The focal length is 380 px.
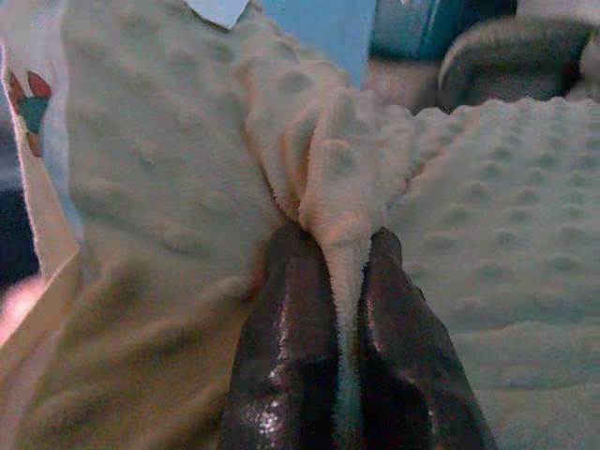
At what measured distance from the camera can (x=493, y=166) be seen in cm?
14.2

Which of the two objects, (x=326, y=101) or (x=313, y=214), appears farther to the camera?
(x=326, y=101)

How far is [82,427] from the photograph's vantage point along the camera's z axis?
64mm

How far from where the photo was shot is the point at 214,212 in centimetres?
9.5

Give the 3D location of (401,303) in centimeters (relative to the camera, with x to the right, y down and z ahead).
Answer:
(1.6, 1.3, 6.5)

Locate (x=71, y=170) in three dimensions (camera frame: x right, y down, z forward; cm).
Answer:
(-5.2, -1.3, 8.4)

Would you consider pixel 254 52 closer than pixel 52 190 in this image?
No

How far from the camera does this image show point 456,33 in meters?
0.850

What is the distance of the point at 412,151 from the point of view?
0.489 feet

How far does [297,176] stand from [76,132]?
0.176ft

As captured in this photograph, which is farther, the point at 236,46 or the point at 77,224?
the point at 236,46

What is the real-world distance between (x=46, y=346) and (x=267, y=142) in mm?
69

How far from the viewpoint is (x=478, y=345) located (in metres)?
0.090

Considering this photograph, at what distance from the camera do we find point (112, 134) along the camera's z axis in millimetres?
94

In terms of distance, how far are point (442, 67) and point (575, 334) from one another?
859mm

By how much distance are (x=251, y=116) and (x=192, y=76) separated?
0.025 metres

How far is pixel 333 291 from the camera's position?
6.9 centimetres
